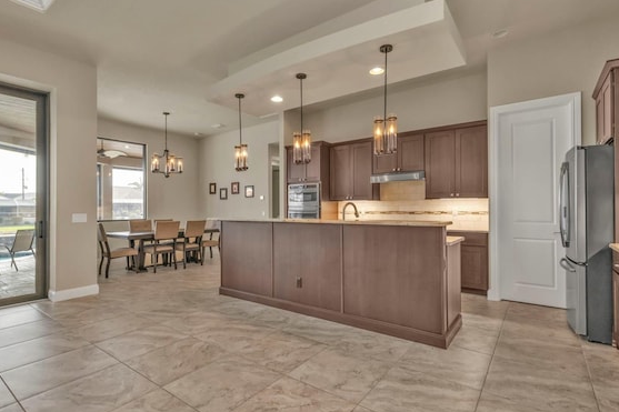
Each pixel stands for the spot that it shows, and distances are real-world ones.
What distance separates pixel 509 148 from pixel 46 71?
19.5 feet

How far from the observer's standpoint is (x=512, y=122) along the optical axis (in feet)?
13.2

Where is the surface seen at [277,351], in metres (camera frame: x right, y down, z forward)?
(-0.26, 1.19, 2.73)

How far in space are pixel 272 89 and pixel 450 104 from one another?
9.41 ft

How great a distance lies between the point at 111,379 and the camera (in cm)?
232

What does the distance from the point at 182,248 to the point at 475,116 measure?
5.71 metres

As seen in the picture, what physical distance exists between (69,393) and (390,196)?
15.8 ft

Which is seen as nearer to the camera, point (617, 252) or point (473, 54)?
point (617, 252)

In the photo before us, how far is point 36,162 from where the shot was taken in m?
4.42

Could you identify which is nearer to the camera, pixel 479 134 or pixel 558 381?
pixel 558 381

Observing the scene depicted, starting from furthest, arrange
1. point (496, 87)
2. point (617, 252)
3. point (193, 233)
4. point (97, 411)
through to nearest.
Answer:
point (193, 233) > point (496, 87) > point (617, 252) > point (97, 411)

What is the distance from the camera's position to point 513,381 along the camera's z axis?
2.20 m

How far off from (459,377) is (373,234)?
1346 mm

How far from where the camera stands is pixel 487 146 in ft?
14.5

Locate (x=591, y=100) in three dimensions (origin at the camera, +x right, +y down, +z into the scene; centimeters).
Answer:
(310, -116, 351)

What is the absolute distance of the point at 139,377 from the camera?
2.35 meters

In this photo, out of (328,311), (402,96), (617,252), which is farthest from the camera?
(402,96)

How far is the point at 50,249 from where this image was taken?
443cm

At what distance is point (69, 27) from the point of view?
3654 mm

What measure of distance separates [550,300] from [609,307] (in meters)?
1.13

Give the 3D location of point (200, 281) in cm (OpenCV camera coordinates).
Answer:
(-175, 122, 537)

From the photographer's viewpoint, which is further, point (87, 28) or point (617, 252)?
point (87, 28)

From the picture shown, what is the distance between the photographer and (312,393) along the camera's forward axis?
2097 millimetres
